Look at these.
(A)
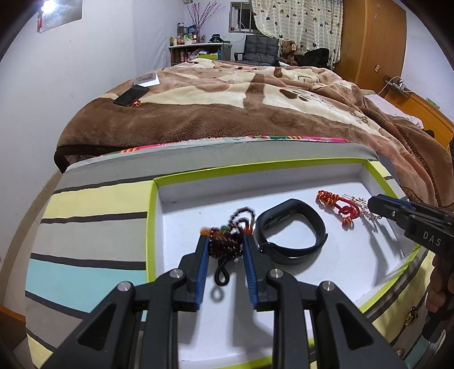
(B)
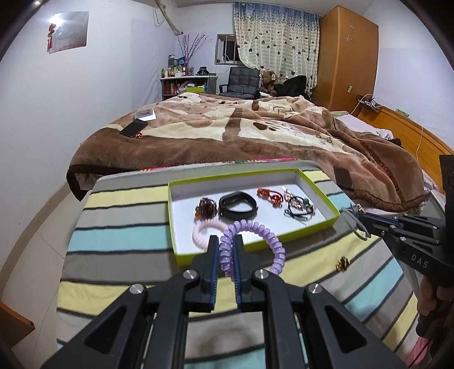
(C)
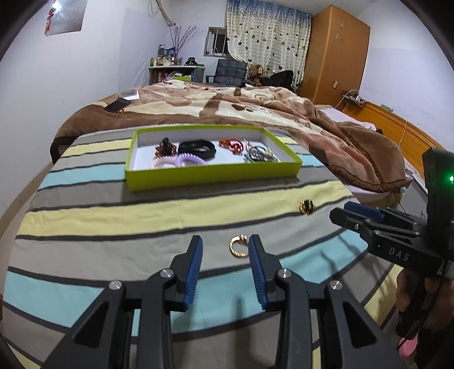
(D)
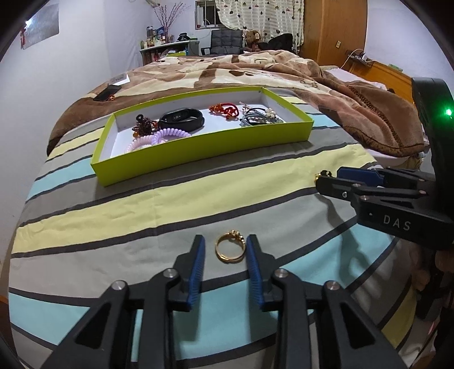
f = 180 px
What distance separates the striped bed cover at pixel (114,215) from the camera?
The depth at the striped bed cover at pixel (114,215) is 13.9 centimetres.
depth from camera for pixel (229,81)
Looking through the camera, pixel (229,81) is about 63.0 centimetres away.
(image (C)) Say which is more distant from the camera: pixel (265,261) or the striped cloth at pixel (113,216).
For pixel (265,261) versus the striped cloth at pixel (113,216), the deeper object is the striped cloth at pixel (113,216).
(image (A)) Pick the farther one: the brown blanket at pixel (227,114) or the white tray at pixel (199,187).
Of the brown blanket at pixel (227,114) and the white tray at pixel (199,187), the one sitting further away is the brown blanket.
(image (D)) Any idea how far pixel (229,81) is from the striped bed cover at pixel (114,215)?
The distance from pixel (229,81) to the striped bed cover at pixel (114,215) is 71.4 centimetres.
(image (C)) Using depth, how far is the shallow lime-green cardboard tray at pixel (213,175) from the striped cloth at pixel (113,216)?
The segment joining the shallow lime-green cardboard tray at pixel (213,175) and the striped cloth at pixel (113,216) has a length of 14.0 centimetres.
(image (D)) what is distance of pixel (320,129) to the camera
The camera is separated from pixel (320,129) by 24.3 centimetres.
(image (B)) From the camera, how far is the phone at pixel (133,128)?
The depth at the phone at pixel (133,128) is 70.6 centimetres.
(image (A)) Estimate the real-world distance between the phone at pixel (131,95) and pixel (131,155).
The distance from the phone at pixel (131,95) to pixel (131,155) is 50.5 centimetres.
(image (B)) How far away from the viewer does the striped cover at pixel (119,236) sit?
As far as I can tell, the striped cover at pixel (119,236) is 23.5 centimetres from the camera.
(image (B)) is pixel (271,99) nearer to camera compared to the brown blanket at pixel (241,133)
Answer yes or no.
no
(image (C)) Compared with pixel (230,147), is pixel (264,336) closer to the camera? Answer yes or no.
yes
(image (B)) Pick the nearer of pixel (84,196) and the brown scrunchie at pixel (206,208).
Of pixel (84,196) and the brown scrunchie at pixel (206,208), the one in front from the camera's view is the brown scrunchie at pixel (206,208).
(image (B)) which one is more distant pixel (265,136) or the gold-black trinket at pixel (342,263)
When pixel (265,136) and the gold-black trinket at pixel (342,263) are compared by camera distance, the farther is pixel (265,136).
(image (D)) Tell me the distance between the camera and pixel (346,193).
Seen from the camera, pixel (346,193) lies at a depth of 12.0 centimetres.
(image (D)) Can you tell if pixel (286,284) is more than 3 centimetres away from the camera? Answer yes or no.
yes
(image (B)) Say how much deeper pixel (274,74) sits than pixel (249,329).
With pixel (249,329) set to zero depth, pixel (274,74) sits at 178.5 centimetres.
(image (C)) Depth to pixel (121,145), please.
The range from the camera to pixel (121,145) is 29.9 centimetres.
